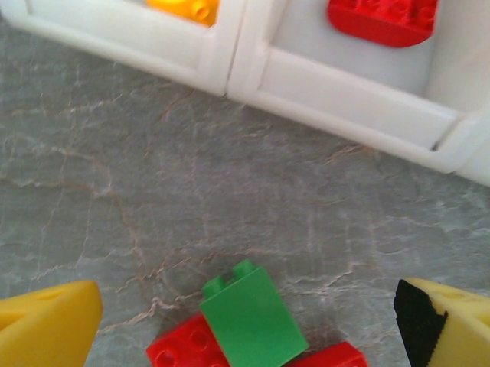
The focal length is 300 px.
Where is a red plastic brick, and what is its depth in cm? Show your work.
Pixel: (395, 23)
Opposite edges: (331, 23), (434, 23)
Size in the image = 434 - 331 = 103 px
Real size ≈ 5.8 cm
Distance = focal length × real size / size in the image = 300 × 5.8 / 103 = 16.9 cm
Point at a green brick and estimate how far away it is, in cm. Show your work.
Pixel: (256, 330)
Opposite edges: (216, 340), (282, 301)
Size in the image = √((282 - 216)² + (340 - 301)²) = 77 px
Real size ≈ 3.2 cm
Distance = focal length × real size / size in the image = 300 × 3.2 / 77 = 12.5 cm
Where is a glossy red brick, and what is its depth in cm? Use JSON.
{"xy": [342, 355], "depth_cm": 13.3}
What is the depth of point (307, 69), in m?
0.14
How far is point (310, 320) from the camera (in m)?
0.16
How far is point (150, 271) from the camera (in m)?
0.16
